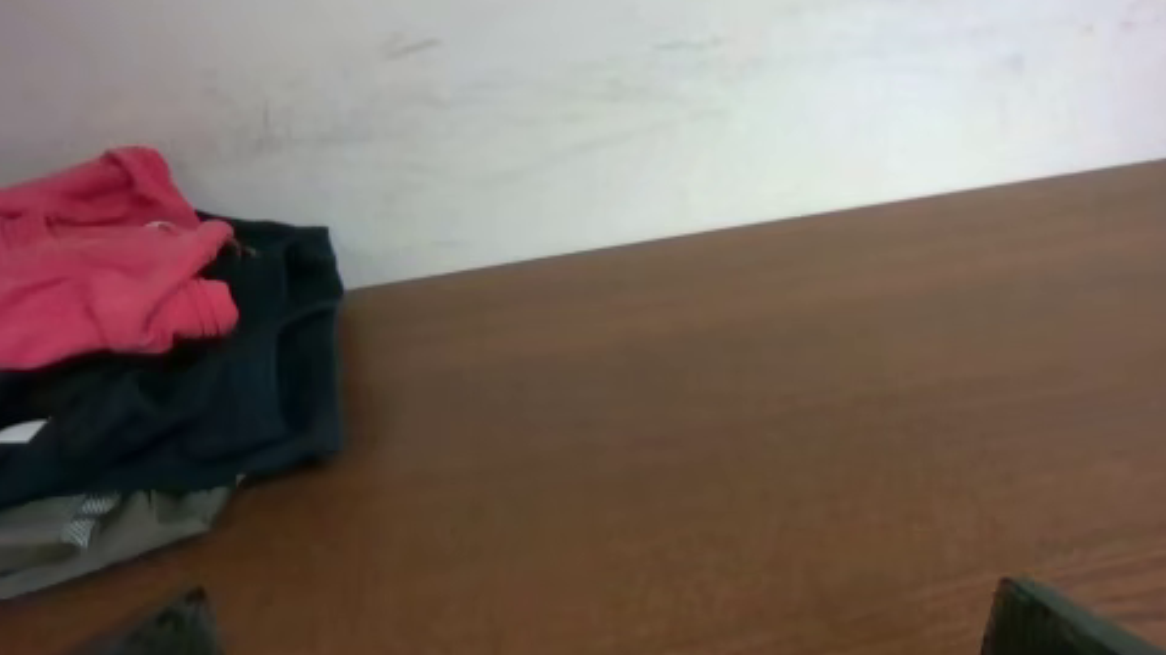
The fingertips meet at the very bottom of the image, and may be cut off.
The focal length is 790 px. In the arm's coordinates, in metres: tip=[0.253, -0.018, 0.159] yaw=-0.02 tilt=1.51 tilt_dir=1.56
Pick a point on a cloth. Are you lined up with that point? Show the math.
Cloth: at (25, 549)
Spot straight below the gripper: below the picture
Error right in the picture ≈ -0.277 m
Error up in the picture ≈ 0.191 m
Picture right, in the arm's axes = (cos(yaw), sin(yaw)) = (cos(-0.02), sin(-0.02)) = (1.000, -0.020)
Picture up, in the arm's axes = (-sin(yaw), cos(yaw)) = (0.020, 1.000)
Move = error right × picture right + error up × picture up = -0.277 × (1.000, -0.020) + 0.191 × (0.020, 1.000) = (-0.273, 0.197) m
New position = tip + move = (0.253, -0.018) + (-0.273, 0.197) = (-0.020, 0.179) m
Length of the move = √((-0.273)² + 0.197²) = 0.337 m
Lined up (within 0.02 m)? 0.337 ≥ 0.02, so no
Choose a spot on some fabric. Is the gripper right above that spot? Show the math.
Fabric: at (212, 412)
Spot straight below the gripper: below the picture
Error right in the picture ≈ -0.202 m
Error up in the picture ≈ 0.243 m
Picture right, in the arm's axes = (cos(yaw), sin(yaw)) = (cos(-0.02), sin(-0.02)) = (1.000, -0.020)
Picture up, in the arm's axes = (-sin(yaw), cos(yaw)) = (0.020, 1.000)
Move = error right × picture right + error up × picture up = -0.202 × (1.000, -0.020) + 0.243 × (0.020, 1.000) = (-0.197, 0.247) m
New position = tip + move = (0.253, -0.018) + (-0.197, 0.247) = (0.056, 0.229) m
Length of the move = √((-0.197)² + 0.247²) = 0.316 m
Lined up (within 0.02 m)? 0.316 ≥ 0.02, so no
